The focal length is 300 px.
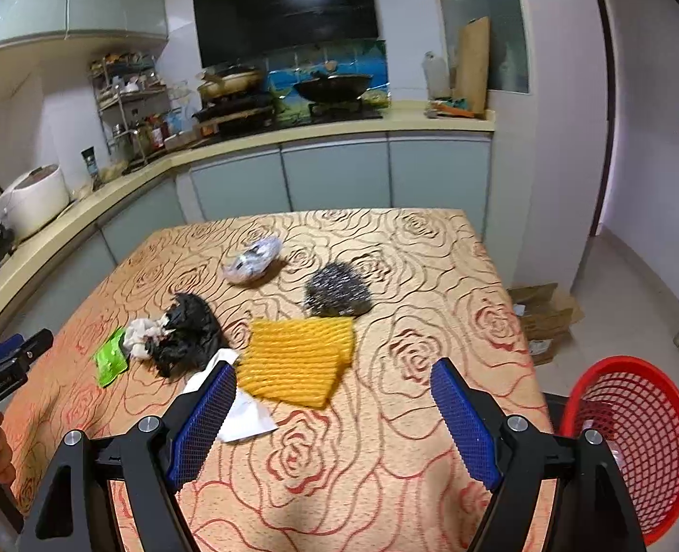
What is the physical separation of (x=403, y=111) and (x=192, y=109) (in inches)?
42.26

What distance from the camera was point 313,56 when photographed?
116.7 centimetres

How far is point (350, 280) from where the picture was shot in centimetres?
29.7

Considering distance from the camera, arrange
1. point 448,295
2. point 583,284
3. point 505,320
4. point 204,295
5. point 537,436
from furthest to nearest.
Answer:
point 583,284, point 204,295, point 448,295, point 505,320, point 537,436

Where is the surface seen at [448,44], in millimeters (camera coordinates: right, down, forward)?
(536, -1136, 1046)

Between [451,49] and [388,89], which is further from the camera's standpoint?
[388,89]

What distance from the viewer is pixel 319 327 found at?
26.5cm

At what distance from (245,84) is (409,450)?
126.4 cm

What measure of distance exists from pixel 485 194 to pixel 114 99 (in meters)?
1.585

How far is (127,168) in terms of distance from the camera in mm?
959

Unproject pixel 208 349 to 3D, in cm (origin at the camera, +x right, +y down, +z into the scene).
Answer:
(-11.8, 6.5, 24.2)

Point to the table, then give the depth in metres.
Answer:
(432, 270), 0.351 metres

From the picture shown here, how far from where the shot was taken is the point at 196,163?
95.5 centimetres

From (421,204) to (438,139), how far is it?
253 millimetres

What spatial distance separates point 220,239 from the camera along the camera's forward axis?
495mm

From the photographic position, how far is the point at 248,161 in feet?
3.144

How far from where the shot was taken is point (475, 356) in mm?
239

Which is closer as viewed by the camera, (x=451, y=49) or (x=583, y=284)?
(x=451, y=49)
